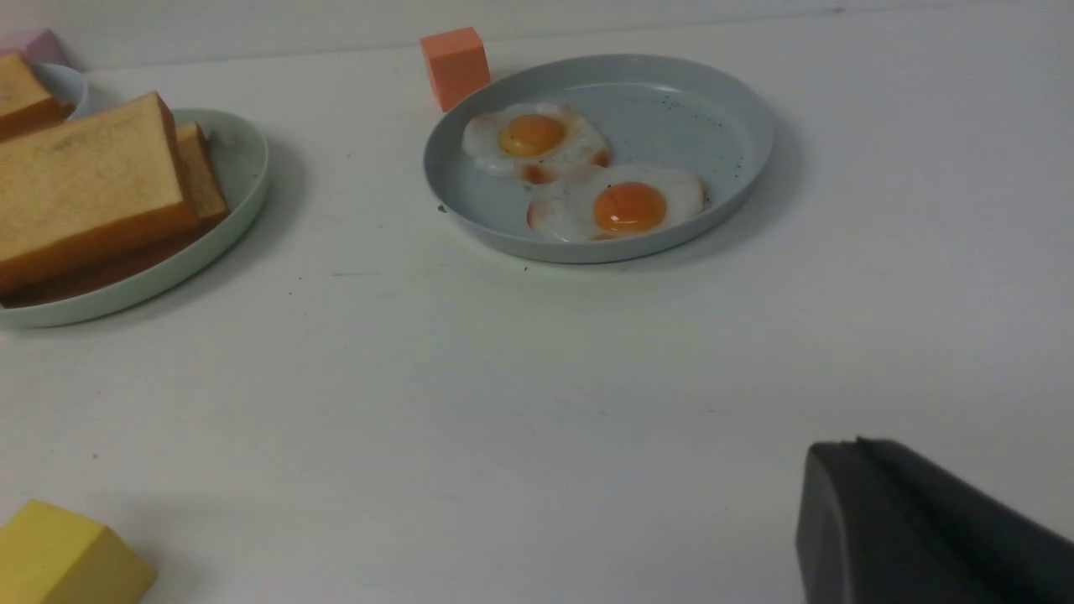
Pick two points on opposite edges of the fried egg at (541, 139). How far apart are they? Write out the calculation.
Actual size ≈ 7.1 cm
Edges: (473, 160), (591, 125)
Size in pixels = √((591 − 473)² + (160 − 125)²) = 123 px
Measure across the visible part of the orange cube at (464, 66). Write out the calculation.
Actual size ≈ 3.7 cm
Edges: (429, 75), (487, 61)
Size in pixels = √((487 − 429)² + (75 − 61)²) = 60 px
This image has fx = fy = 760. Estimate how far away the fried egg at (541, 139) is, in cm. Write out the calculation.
Distance from the camera = focal length × actual size / size in pixels = 760 × 7.1 / 123 = 43.9 cm
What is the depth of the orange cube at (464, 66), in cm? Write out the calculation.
Distance from the camera = focal length × actual size / size in pixels = 760 × 3.7 / 60 = 46.9 cm
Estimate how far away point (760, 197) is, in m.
0.390
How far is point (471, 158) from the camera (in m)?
0.434
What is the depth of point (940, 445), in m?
0.274
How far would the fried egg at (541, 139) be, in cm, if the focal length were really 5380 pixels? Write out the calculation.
Distance from the camera = focal length × actual size / size in pixels = 5380 × 7.1 / 123 = 310.6 cm
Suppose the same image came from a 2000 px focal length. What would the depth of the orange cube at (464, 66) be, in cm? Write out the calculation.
Distance from the camera = focal length × actual size / size in pixels = 2000 × 3.7 / 60 = 123.3 cm
